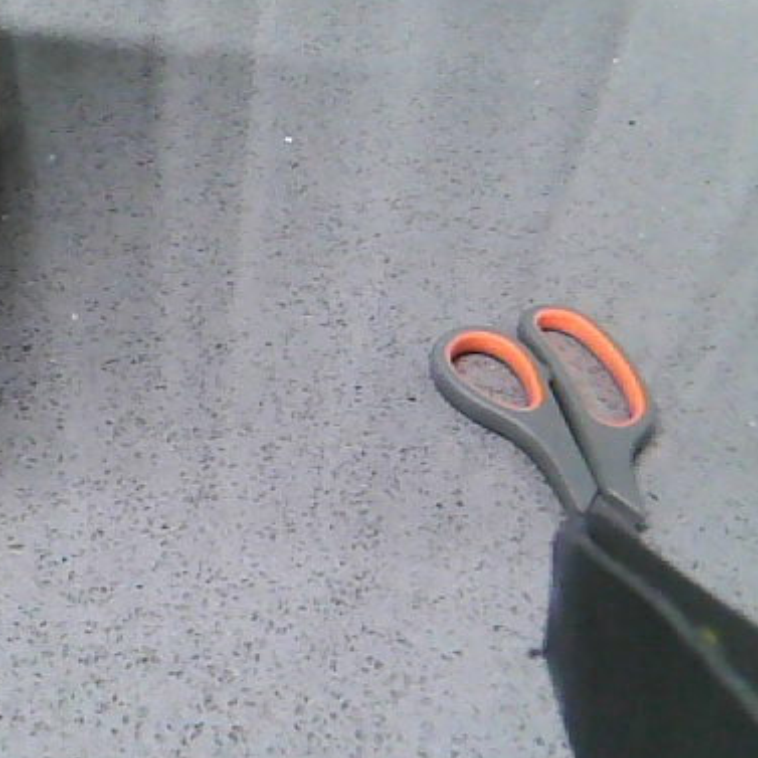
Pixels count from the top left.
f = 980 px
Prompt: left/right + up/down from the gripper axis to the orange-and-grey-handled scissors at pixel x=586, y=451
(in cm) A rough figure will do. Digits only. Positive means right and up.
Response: +12, -10

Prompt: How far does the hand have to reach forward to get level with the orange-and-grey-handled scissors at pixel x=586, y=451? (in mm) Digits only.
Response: 208

